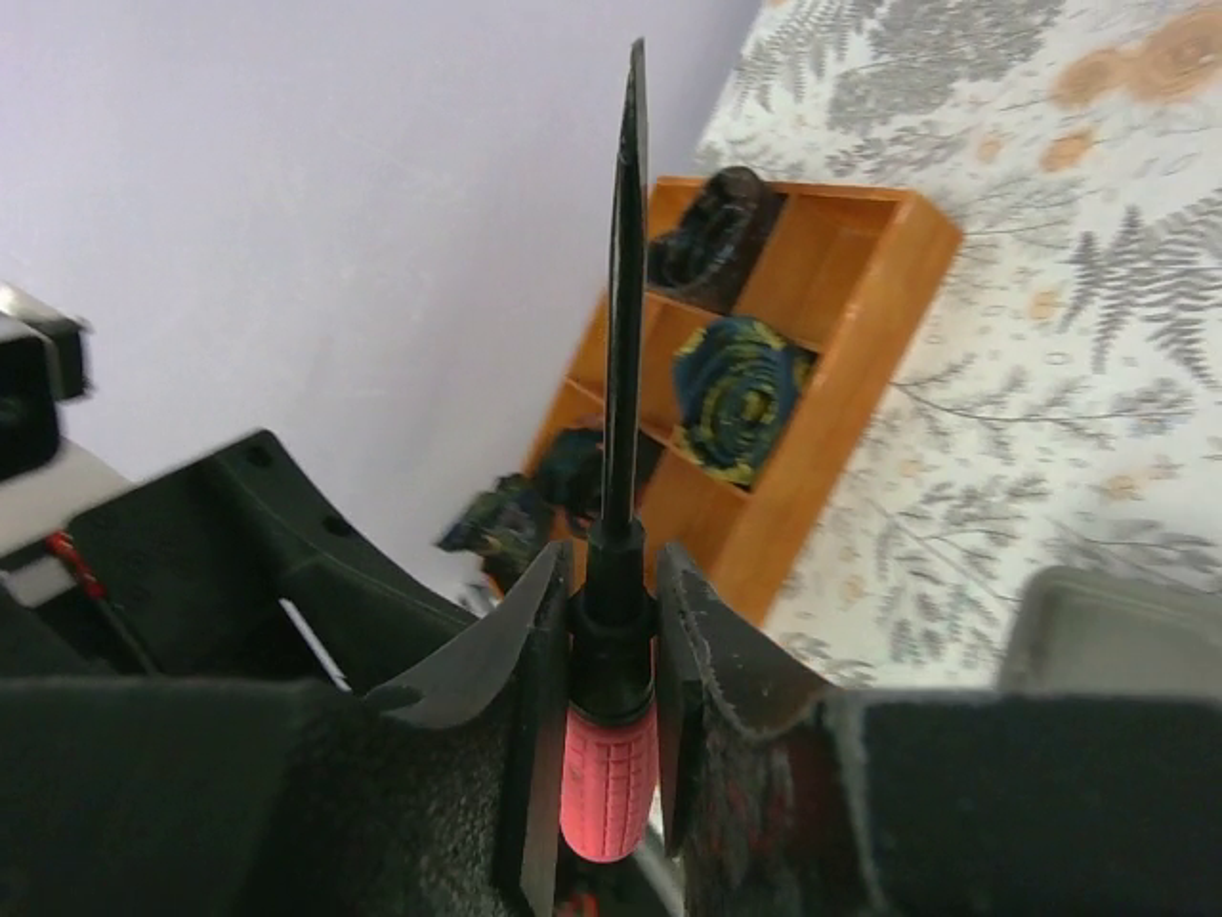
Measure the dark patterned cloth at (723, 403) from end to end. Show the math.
True size ≈ 8.3 cm
Edge pixels: (696, 458), (764, 323)
Size in the image = sqrt((764 - 696)^2 + (458 - 323)^2) = 151 px
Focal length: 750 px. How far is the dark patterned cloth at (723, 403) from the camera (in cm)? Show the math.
Distance = focal length * true size / size in the image = 750 * 8.3 / 151 = 41.2 cm
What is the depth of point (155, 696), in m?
0.034
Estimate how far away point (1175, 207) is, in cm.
30.9
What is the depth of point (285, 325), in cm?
58.6
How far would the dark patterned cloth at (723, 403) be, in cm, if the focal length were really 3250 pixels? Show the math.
Distance = focal length * true size / size in the image = 3250 * 8.3 / 151 = 178.6 cm
